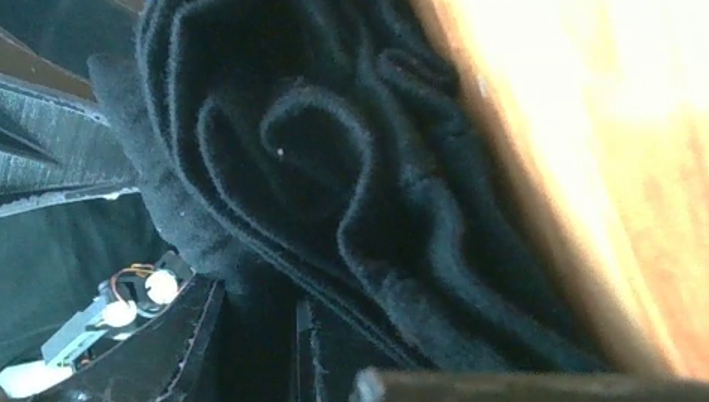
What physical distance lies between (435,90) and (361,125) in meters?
0.01

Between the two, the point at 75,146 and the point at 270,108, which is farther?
the point at 75,146

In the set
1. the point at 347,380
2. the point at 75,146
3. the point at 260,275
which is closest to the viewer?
the point at 347,380

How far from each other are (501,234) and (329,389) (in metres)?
0.03

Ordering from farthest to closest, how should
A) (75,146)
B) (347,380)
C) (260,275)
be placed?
(75,146)
(260,275)
(347,380)

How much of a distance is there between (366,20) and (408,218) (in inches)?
1.21

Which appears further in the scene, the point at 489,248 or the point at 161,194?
the point at 161,194

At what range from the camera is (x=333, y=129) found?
94 millimetres

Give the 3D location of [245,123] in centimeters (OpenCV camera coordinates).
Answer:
(-1.7, -1.2, 9.9)

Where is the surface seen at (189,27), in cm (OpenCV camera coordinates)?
(-2.6, -2.7, 9.8)

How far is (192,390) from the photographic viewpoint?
7.7cm

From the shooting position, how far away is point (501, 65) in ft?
0.27

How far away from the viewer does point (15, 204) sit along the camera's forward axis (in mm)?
161

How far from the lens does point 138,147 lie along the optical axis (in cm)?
12.4

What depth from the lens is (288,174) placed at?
0.10 m

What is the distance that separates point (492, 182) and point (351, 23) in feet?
0.10

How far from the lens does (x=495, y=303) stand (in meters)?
0.08

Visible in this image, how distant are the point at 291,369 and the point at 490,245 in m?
0.03

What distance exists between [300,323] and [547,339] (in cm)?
4.5

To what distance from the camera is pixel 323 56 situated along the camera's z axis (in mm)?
96

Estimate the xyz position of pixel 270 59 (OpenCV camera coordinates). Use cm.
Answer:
(-1.3, -2.2, 10.1)

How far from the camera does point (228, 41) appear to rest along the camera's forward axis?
100mm

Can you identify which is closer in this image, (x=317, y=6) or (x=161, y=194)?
(x=317, y=6)
